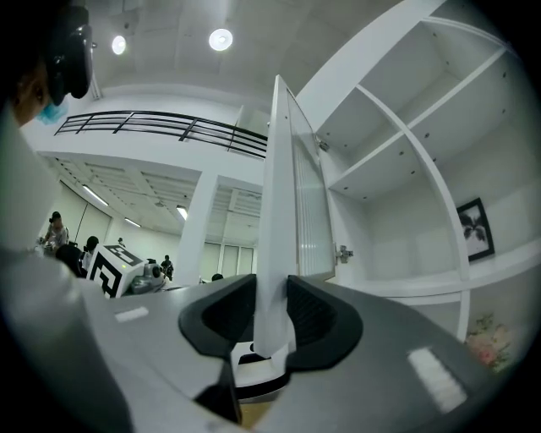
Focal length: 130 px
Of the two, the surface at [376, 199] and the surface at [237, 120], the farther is the surface at [237, 120].
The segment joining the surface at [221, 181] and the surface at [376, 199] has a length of 1.6m.
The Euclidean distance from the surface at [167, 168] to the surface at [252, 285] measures 1.9m.
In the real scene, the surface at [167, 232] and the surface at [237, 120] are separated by 5.0m, point to point.
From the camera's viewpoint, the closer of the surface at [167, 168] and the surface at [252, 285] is the surface at [252, 285].
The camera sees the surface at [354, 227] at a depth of 0.4m.
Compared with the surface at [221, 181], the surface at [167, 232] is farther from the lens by 2.9m.
